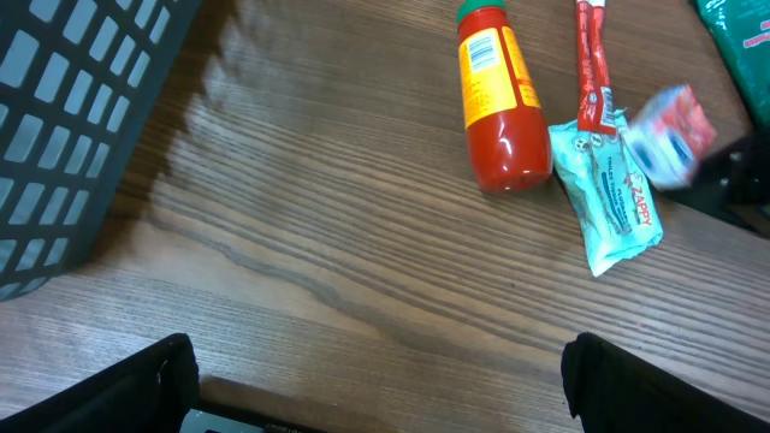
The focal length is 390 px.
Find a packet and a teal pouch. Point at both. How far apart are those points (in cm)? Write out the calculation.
Packet: pixel (674, 132), depth: about 30.1 cm
Teal pouch: pixel (614, 199), depth: about 30.9 cm
Gap in the image plane: about 6.6 cm
Depth gap = 30.9 - 30.1 = 0.8 cm
Total distance = sqrt(gap in the image plane^2 + depth gap^2) = sqrt(6.6^2 + 0.8^2) = 6.6 cm
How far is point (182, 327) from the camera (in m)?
0.323
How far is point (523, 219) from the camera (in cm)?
33.6
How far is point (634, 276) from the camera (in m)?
0.335
